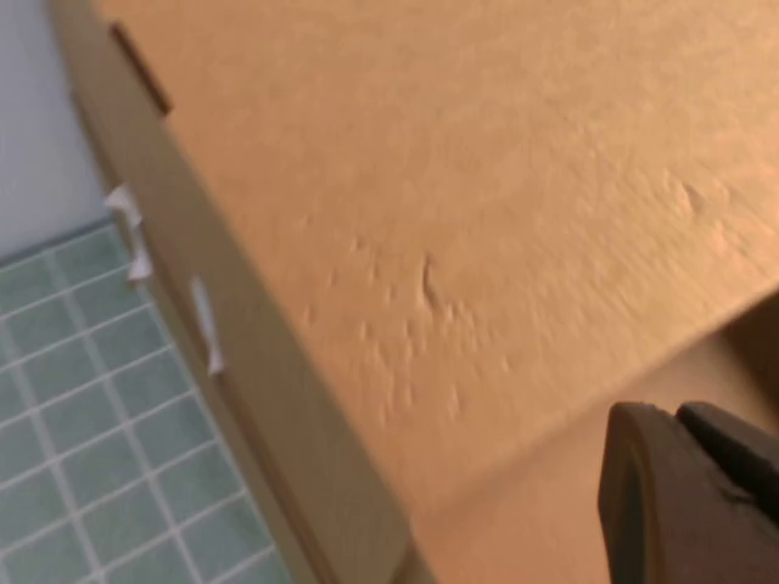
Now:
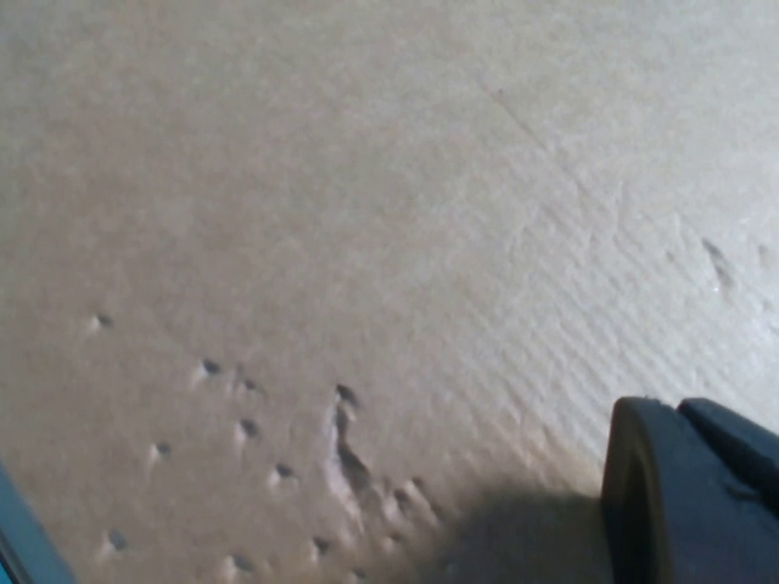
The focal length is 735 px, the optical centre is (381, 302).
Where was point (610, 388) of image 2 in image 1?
[596, 267]
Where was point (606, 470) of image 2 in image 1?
on the gripper
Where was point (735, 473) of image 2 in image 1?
on the gripper
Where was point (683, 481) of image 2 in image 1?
on the gripper
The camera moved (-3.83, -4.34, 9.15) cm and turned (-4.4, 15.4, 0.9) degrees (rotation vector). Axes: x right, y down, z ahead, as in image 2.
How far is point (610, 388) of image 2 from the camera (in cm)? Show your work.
Match in image 1: (596, 267)
Lens distortion: small
With the camera's turn undone = (596, 267) rotated by (4.4, -15.4, -0.9) degrees = (392, 211)
Disparity in x = 392 - 610 = -218 px
Pixels from centre = 392 - 381 = 11 px
Depth = (focal length * move right - pixels from centre * move ahead) / disparity = (735 * (-3.83) - 11 * 9.15) / (-218) = (-2815.05 - 100.65) / (-218) = -2915.7 / (-218) = 13.4 cm
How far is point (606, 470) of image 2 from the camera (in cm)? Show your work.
Match in image 1: it moves with the camera, so can't triangulate
Depth ≈ 11.9 cm
